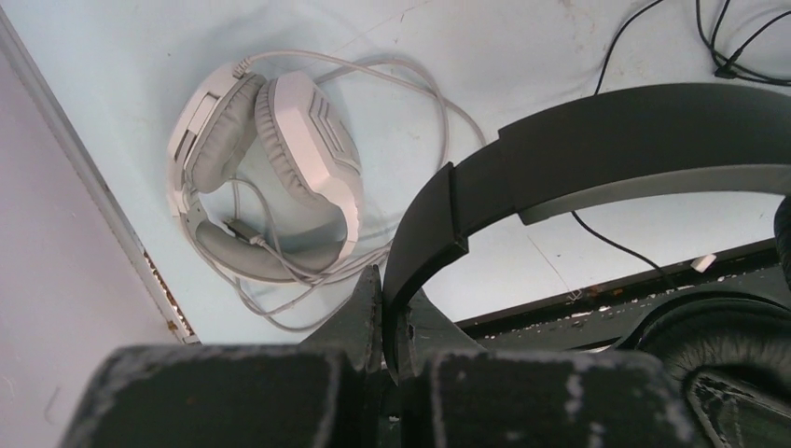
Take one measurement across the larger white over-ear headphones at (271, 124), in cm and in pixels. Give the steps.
True size ~ 16.4 cm
Opposite edges: (216, 70), (361, 214)
Size in pixels = sqrt((361 - 216)**2 + (214 - 70)**2) = 204 px
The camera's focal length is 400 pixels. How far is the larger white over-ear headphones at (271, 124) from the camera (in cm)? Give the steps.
Distance from the camera = focal length * true size / size in pixels = 400 * 16.4 / 204 = 32.2 cm
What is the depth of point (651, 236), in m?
0.388
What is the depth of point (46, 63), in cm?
40.8
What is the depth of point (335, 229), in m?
0.426
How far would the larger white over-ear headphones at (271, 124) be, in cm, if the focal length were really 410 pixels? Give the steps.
Distance from the camera = focal length * true size / size in pixels = 410 * 16.4 / 204 = 33.0 cm
